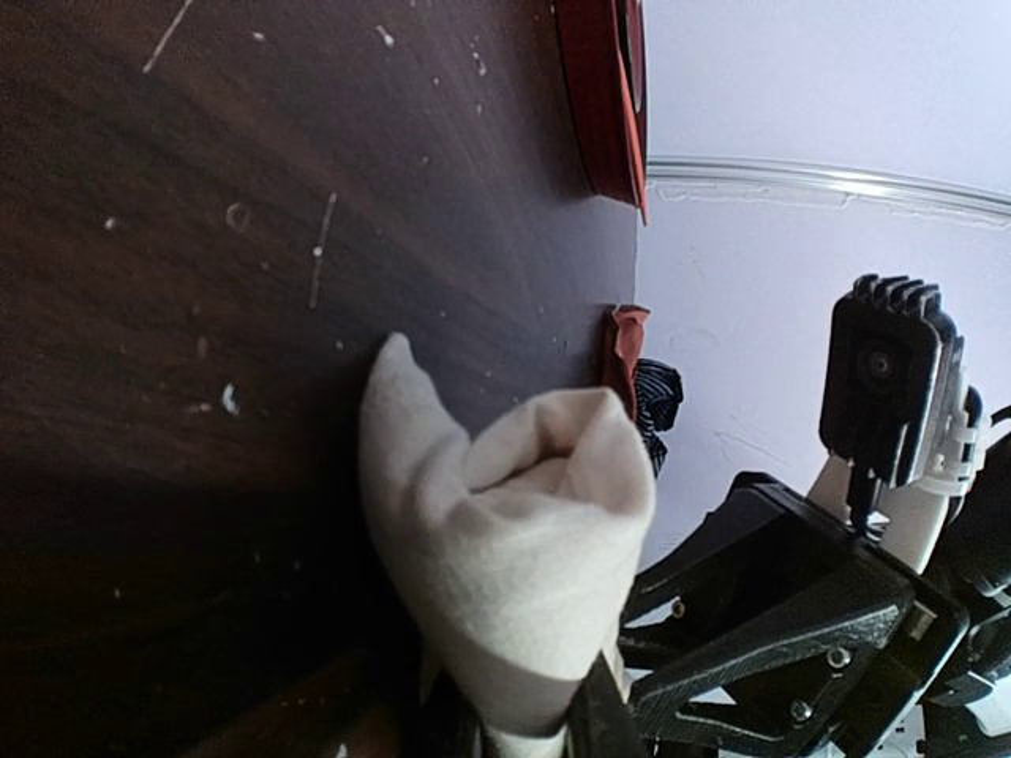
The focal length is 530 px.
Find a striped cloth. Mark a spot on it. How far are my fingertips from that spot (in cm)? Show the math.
Where the fingertips would meet: at (525, 665), depth ≈ 9.3 cm
Striped cloth: at (657, 382), depth ≈ 55.0 cm
Ahead = object depth - fingertip depth = 55.0 - 9.3 = 45.7 cm
Right of the fingertips ≈ 14.4 cm
Down from the fingertips ≈ -6.5 cm
Total distance = sqrt(ahead^2 + right^2 + down^2) = sqrt(45.7^2 + 14.4^2 + (-6.5)^2) = 48.4 cm
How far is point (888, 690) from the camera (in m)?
0.117
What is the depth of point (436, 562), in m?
0.071
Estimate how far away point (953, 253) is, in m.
0.644
